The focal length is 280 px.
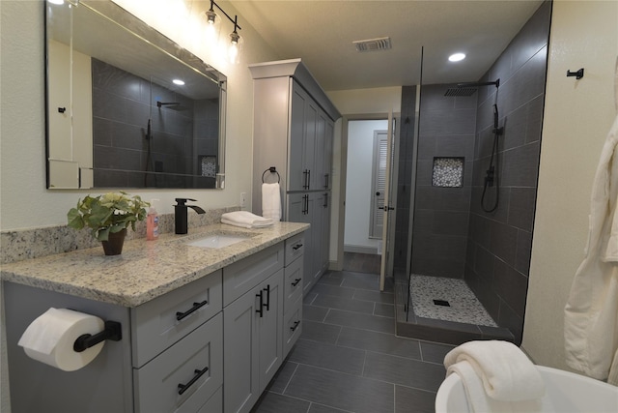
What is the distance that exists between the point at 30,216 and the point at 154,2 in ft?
4.03

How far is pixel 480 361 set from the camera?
0.95 meters

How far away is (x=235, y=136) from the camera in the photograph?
2.21 meters

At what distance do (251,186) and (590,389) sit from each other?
7.39ft

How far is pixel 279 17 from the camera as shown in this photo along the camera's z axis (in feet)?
7.34

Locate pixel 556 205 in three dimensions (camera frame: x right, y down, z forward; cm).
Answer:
(155, -1, 175)

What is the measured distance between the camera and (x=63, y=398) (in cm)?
87

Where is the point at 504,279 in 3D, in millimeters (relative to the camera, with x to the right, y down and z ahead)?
(1722, 638, 2453)

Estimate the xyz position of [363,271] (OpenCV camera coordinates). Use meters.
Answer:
(0.81, 0.96, 4.14)

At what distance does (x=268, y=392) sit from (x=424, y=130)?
3.46 m

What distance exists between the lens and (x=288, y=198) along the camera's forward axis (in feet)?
8.00

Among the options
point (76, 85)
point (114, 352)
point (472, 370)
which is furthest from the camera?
point (76, 85)

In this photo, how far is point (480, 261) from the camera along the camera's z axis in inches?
121

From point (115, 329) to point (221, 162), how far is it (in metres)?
1.44

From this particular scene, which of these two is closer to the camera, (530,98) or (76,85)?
(76,85)

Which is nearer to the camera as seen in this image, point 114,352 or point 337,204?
point 114,352

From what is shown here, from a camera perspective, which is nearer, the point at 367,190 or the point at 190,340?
the point at 190,340

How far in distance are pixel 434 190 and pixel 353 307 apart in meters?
1.94

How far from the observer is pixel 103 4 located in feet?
4.03

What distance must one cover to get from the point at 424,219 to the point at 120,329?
3.70m

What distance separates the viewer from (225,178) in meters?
2.11

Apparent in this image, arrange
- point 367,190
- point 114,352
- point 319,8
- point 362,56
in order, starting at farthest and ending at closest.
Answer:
1. point 367,190
2. point 362,56
3. point 319,8
4. point 114,352

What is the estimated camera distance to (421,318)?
96.3 inches
